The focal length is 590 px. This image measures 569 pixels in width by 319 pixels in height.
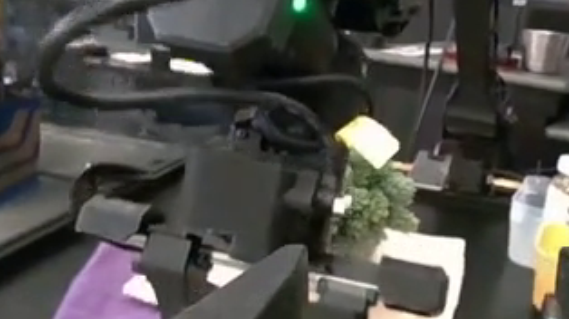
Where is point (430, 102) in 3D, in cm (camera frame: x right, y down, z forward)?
(28.5, -11.1, 111.7)

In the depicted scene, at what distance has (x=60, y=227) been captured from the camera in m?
0.580

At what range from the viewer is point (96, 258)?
0.507 m

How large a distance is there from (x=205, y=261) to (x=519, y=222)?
1.277 ft

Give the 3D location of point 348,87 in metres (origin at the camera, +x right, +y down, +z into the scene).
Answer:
(0.034, -0.037, 0.306)

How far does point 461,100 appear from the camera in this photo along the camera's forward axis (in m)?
0.700

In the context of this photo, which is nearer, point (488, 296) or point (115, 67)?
point (488, 296)

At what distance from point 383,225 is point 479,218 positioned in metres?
0.292

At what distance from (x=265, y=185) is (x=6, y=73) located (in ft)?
9.696

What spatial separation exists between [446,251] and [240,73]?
0.401 m

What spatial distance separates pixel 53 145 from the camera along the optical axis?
365.5 cm

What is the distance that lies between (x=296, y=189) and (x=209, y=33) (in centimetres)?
7.4

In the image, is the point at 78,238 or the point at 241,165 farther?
the point at 78,238

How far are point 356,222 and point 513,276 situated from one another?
21.3 centimetres

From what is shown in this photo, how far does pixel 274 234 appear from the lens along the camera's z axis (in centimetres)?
23.6

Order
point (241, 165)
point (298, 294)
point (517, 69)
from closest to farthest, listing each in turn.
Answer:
point (298, 294)
point (241, 165)
point (517, 69)

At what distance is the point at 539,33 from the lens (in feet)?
3.484

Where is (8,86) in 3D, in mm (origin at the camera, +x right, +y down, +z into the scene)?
(-1288, -344, 2967)

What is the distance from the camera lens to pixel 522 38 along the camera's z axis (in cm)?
108.8

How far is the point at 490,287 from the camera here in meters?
0.529

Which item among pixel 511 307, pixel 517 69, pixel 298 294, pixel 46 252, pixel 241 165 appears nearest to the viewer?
pixel 298 294

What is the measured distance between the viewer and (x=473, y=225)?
0.674m

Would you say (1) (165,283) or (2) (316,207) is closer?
(2) (316,207)
